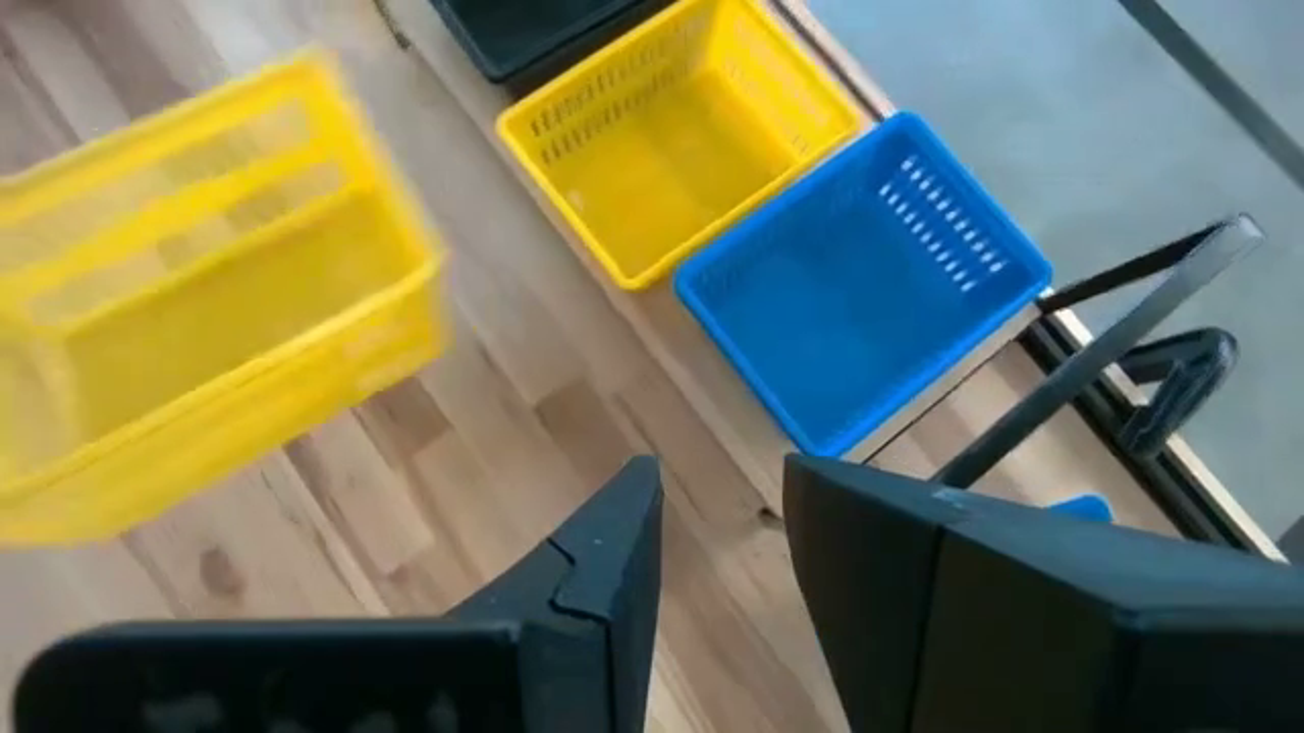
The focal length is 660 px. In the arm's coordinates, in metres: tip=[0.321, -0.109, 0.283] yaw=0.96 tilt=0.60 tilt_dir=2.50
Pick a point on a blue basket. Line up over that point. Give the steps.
Blue basket: pixel (862, 282)
Spot straight below the gripper: (672, 515)
Error right in the picture ≈ 0.114 m
Error up in the picture ≈ 0.136 m
Picture right, in the arm's axes = (cos(yaw), sin(yaw)) = (cos(0.96), sin(0.96)) = (0.574, 0.819)
Picture up, in the arm's axes = (-sin(yaw), cos(yaw)) = (-0.819, 0.574)
Move = error right × picture right + error up × picture up = 0.114 × (0.574, 0.819) + 0.136 × (-0.819, 0.574) = (-0.046, 0.171) m
Goal = tip + move = (0.321, -0.109) + (-0.046, 0.171) = (0.275, 0.062) m
Length of the move = √((-0.046)² + 0.171²) = 0.177 m
Lined up to begin with (within 0.02 m)? 0.177 ≥ 0.02, so no
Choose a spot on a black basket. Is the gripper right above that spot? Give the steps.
Black basket: pixel (522, 37)
Spot straight below the gripper: (672, 515)
Error right in the picture ≈ -0.100 m
Error up in the picture ≈ 0.310 m
Picture right, in the arm's axes = (cos(yaw), sin(yaw)) = (cos(0.96), sin(0.96)) = (0.574, 0.819)
Picture up, in the arm's axes = (-sin(yaw), cos(yaw)) = (-0.819, 0.574)
Move = error right × picture right + error up × picture up = -0.100 × (0.574, 0.819) + 0.310 × (-0.819, 0.574) = (-0.311, 0.096) m
Goal = tip + move = (0.321, -0.109) + (-0.311, 0.096) = (0.010, -0.013) m
Length of the move = √((-0.311)² + 0.096²) = 0.325 m
Lined up (within 0.02 m)? 0.325 ≥ 0.02, so no
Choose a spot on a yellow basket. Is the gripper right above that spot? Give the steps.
Yellow basket: pixel (219, 255)
Spot straight below the gripper: (672, 515)
Error right in the picture ≈ -0.268 m
Error up in the picture ≈ 0.148 m
Picture right, in the arm's axes = (cos(yaw), sin(yaw)) = (cos(0.96), sin(0.96)) = (0.574, 0.819)
Picture up, in the arm's axes = (-sin(yaw), cos(yaw)) = (-0.819, 0.574)
Move = error right × picture right + error up × picture up = -0.268 × (0.574, 0.819) + 0.148 × (-0.819, 0.574) = (-0.275, -0.135) m
Goal = tip + move = (0.321, -0.109) + (-0.275, -0.135) = (0.046, -0.244) m
Length of the move = √((-0.275)² + (-0.135)²) = 0.306 m
Lined up (within 0.02 m)? 0.306 ≥ 0.02, so no
